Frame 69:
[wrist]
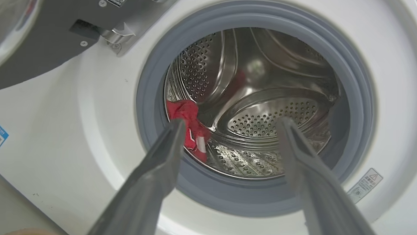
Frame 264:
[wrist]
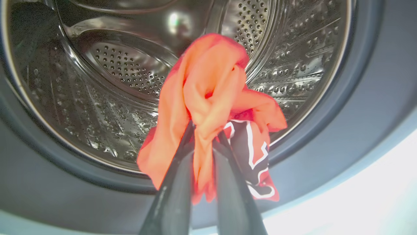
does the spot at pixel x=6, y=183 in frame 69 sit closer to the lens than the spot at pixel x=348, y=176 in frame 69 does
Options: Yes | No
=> No
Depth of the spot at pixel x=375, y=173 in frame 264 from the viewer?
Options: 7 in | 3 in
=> 7 in
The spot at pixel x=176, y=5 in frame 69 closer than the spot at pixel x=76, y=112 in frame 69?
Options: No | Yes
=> Yes
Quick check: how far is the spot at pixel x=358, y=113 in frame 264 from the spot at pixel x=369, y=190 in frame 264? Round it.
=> 5 in
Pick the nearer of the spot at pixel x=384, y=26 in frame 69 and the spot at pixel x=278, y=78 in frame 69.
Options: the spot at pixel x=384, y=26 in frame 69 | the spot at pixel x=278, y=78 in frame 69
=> the spot at pixel x=384, y=26 in frame 69
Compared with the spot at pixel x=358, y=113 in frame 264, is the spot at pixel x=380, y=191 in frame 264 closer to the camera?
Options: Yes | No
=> No
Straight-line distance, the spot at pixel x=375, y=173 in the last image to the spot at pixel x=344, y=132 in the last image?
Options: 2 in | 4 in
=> 2 in
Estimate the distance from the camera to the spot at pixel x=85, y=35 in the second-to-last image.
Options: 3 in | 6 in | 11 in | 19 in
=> 11 in
